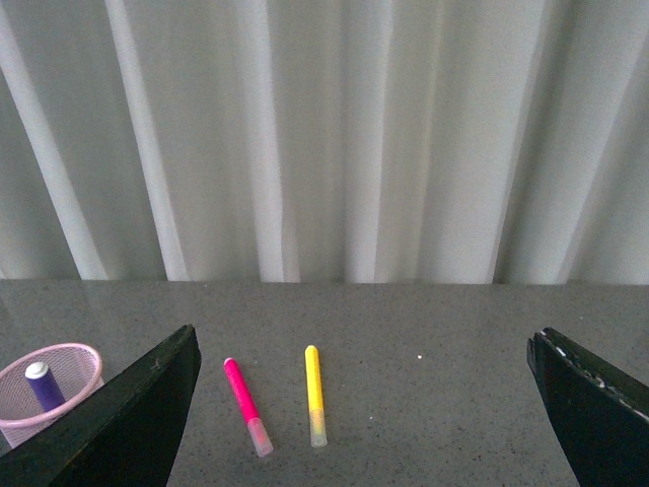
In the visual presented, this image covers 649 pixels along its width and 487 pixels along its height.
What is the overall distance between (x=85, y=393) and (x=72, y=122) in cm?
38.9

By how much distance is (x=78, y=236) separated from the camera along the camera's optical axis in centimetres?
61.7

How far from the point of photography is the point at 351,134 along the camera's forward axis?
56.0 centimetres

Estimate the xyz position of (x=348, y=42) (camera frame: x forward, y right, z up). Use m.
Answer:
(0.505, 0.030, 0.260)

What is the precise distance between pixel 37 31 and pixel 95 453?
1.967 ft

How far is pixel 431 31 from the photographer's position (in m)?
0.495

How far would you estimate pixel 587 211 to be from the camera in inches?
23.00

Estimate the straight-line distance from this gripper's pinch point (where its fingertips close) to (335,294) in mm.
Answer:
518

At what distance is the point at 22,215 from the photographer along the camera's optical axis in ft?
2.059

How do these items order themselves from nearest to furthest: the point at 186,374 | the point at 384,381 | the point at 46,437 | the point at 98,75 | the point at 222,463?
the point at 46,437 → the point at 186,374 → the point at 222,463 → the point at 384,381 → the point at 98,75

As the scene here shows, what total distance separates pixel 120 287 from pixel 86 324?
8.6 cm

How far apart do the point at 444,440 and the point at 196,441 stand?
0.815 ft

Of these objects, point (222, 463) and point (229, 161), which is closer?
point (222, 463)

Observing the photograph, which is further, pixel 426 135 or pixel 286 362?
pixel 426 135

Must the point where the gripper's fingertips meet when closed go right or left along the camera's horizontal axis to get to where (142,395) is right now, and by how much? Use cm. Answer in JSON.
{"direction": "left", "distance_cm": 4.2}

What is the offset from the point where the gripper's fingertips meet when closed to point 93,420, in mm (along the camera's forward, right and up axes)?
(-33, -47, -6)

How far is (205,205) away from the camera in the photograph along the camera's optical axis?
2.016 ft

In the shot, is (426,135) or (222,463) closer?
(222,463)

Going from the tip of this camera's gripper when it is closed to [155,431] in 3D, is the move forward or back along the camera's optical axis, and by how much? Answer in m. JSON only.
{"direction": "back", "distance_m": 0.020}

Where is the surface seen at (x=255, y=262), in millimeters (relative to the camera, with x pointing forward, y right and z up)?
(676, -116, -23)

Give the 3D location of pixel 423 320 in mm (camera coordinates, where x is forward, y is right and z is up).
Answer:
(561, 137, -100)

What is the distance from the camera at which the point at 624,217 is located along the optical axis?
0.607 m

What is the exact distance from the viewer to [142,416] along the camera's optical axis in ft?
0.246

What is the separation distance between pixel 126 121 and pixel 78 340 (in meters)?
0.313

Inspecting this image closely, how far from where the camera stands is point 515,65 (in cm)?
49.5

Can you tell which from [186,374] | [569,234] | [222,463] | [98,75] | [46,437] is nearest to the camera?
[46,437]

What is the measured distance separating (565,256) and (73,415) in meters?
0.689
